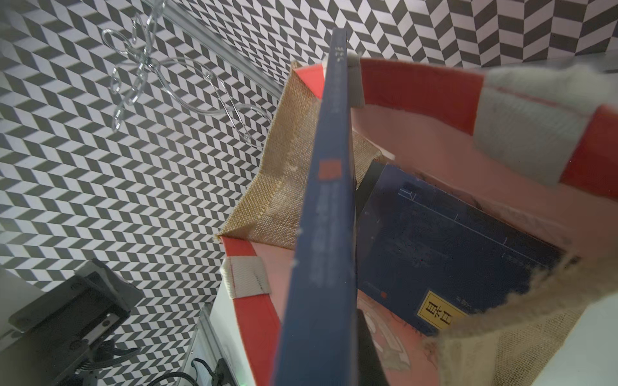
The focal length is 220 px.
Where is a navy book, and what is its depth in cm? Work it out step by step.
Pixel: (443, 259)
Edges: (412, 326), (473, 206)
Size in pixels = sqrt((473 - 412)**2 + (326 - 206)**2) = 135 px
Physical size ~ 13.6 cm
Depth = focal length * physical size / size in pixels = 220 * 13.6 / 135 = 22.2 cm
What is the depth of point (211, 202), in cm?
68.1
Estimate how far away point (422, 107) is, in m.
0.12
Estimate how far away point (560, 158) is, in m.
0.09
